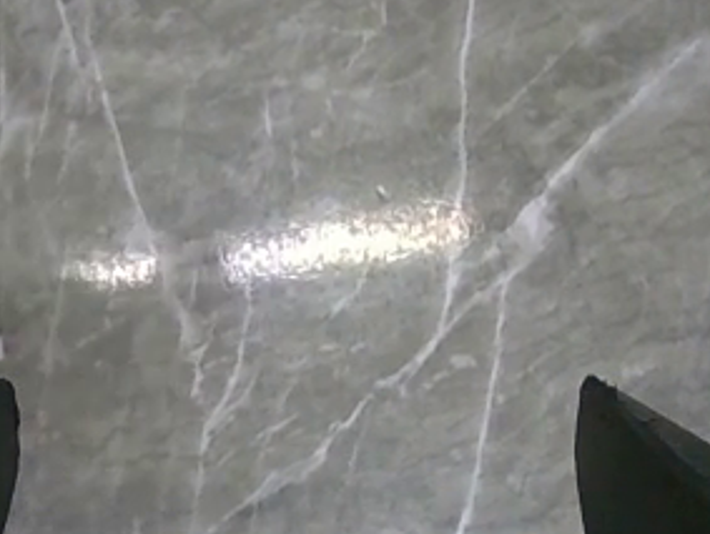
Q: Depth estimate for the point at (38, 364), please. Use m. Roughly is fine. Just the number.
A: 0.41
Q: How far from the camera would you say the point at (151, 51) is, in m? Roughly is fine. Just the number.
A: 0.39
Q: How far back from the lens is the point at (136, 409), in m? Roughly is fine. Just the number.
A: 0.40
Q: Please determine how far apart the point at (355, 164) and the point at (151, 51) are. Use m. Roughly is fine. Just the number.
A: 0.10
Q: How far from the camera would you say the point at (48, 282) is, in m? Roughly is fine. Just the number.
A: 0.41
